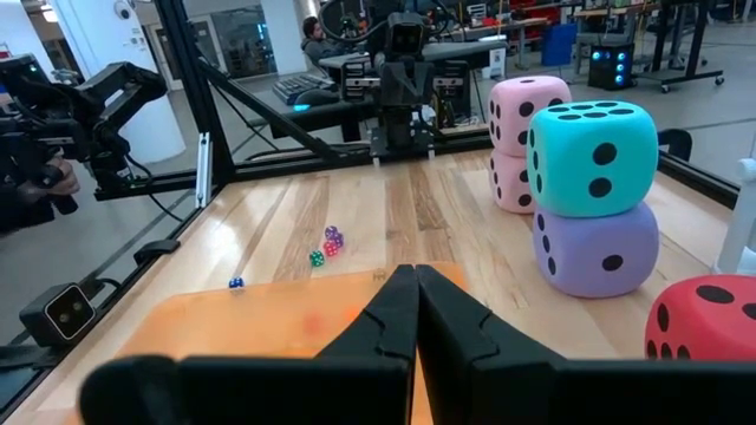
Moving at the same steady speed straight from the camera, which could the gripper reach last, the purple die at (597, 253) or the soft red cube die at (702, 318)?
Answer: The purple die.
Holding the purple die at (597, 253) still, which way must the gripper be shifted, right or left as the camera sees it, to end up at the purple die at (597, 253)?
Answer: Right.
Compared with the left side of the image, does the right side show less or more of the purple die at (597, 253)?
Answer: More.
